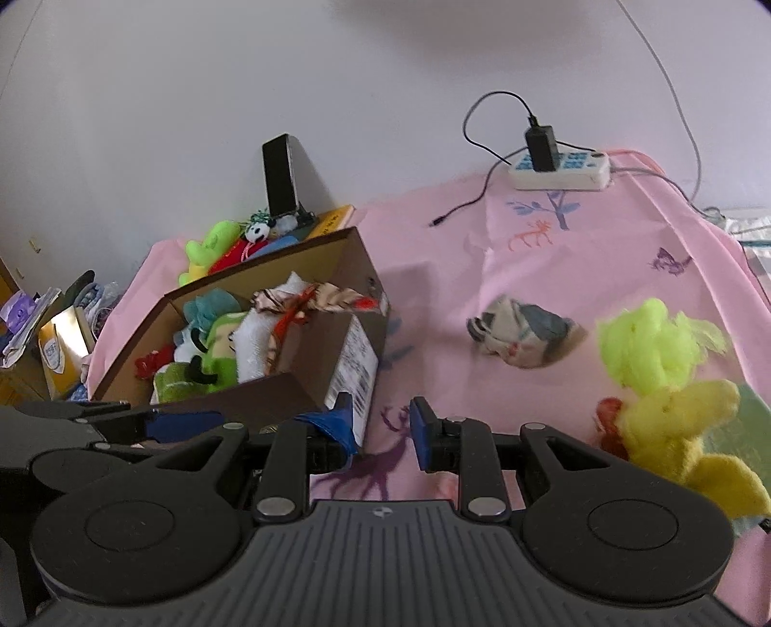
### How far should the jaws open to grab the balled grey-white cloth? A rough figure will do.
50 millimetres.

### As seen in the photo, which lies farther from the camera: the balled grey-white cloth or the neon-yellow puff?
The balled grey-white cloth.

